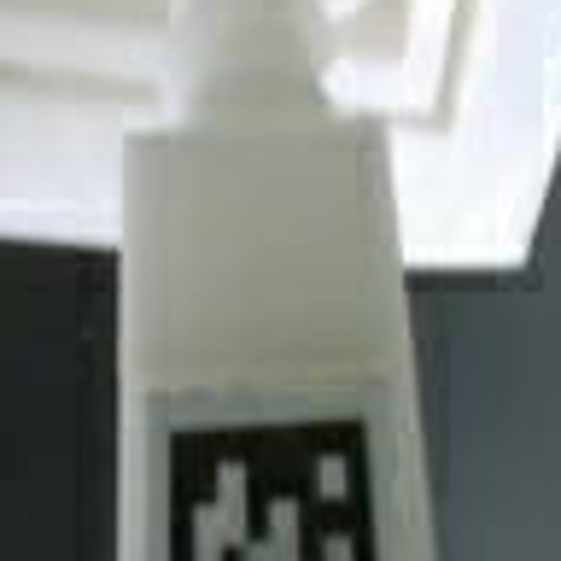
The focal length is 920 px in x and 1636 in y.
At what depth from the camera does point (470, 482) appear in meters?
0.264

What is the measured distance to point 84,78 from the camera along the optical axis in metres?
0.159

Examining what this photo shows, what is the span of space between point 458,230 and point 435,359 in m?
0.064

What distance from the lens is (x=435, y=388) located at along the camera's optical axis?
0.246 metres

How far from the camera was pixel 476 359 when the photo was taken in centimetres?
24.2

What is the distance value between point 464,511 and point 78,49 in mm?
155

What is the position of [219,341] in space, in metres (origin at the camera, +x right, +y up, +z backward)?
(-0.006, -0.003, -0.083)

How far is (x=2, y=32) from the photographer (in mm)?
155

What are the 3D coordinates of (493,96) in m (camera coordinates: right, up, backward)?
(0.037, 0.018, -0.166)

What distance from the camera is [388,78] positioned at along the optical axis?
0.539 ft

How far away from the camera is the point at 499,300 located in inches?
9.17

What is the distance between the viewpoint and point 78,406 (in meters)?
0.241

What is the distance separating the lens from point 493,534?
10.85 inches

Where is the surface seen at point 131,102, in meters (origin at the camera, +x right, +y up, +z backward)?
(-0.026, 0.018, -0.162)

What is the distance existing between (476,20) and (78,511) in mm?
149

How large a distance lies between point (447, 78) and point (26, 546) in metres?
0.159

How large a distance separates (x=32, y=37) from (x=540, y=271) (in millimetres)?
130
